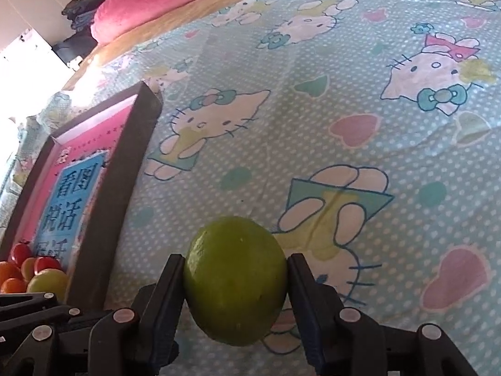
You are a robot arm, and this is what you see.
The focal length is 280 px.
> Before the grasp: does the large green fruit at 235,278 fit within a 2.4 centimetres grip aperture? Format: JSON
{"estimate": false}
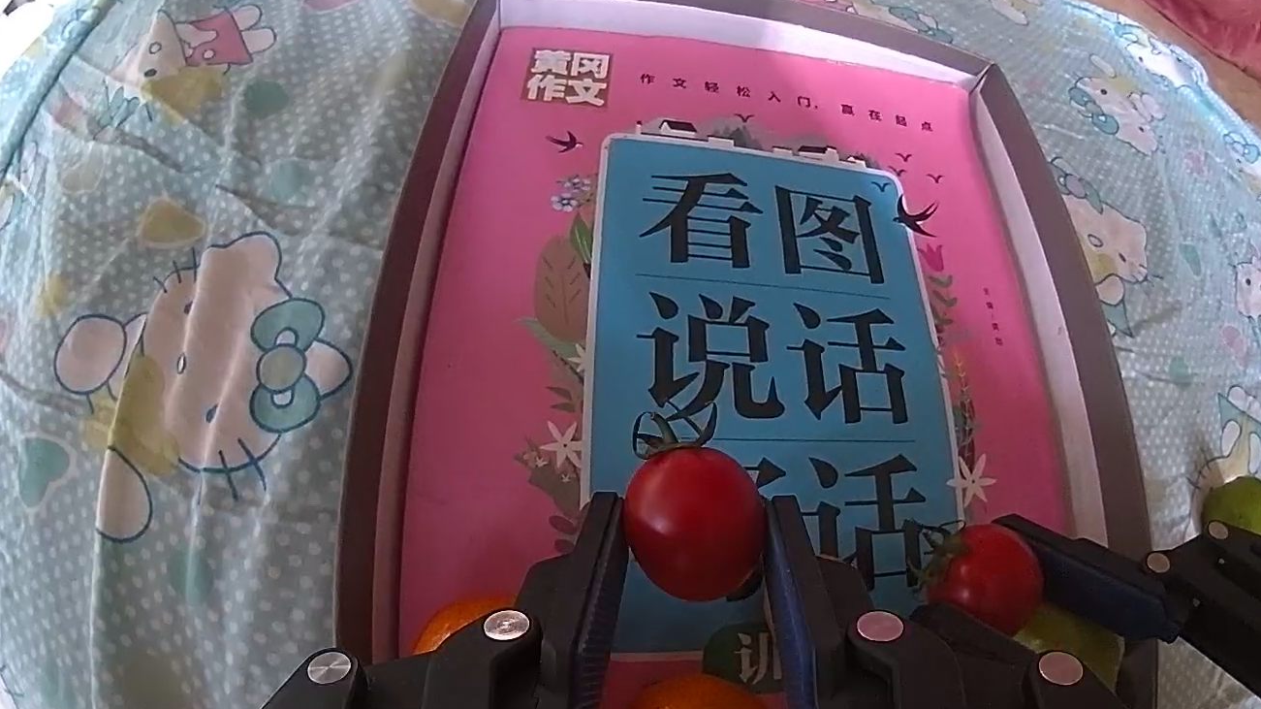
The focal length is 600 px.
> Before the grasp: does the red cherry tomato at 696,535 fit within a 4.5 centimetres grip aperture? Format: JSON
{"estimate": true}
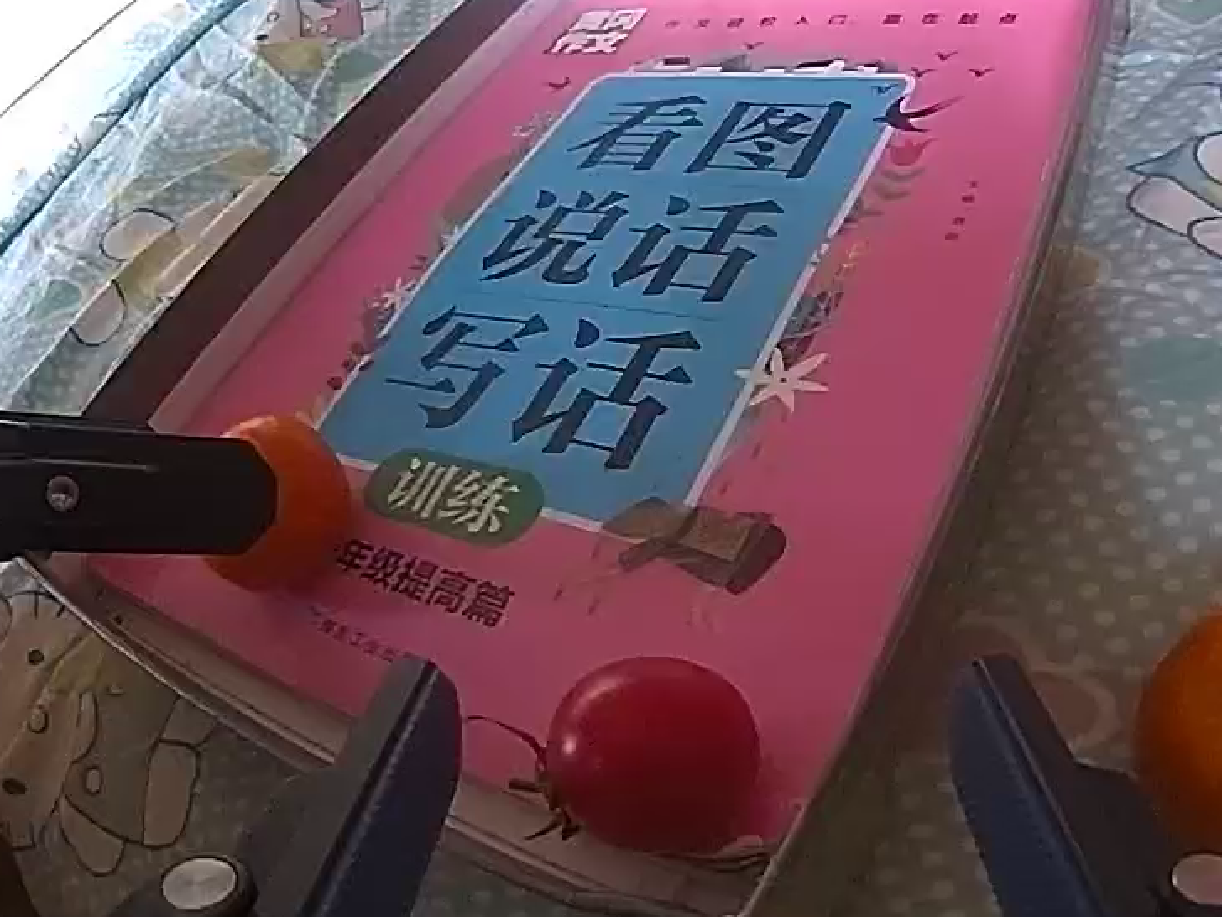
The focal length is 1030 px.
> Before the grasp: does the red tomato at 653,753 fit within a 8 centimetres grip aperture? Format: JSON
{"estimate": true}
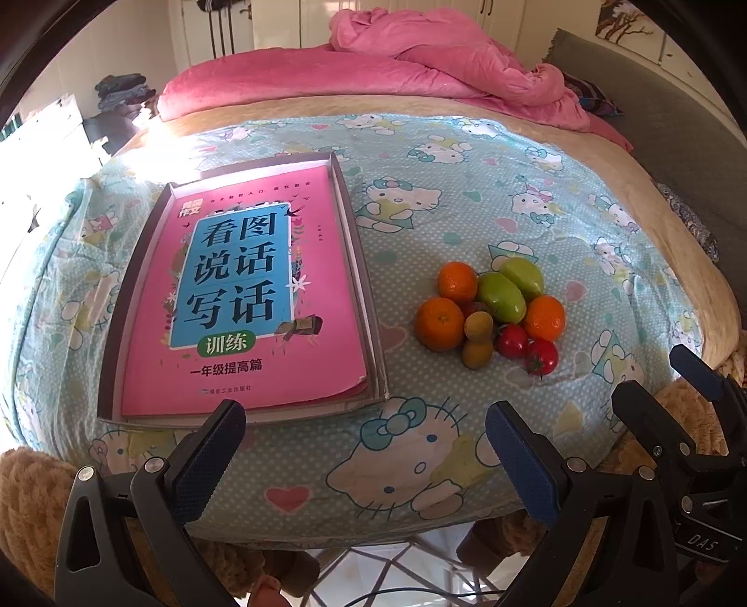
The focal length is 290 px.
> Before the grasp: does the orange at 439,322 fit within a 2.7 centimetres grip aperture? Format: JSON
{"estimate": false}
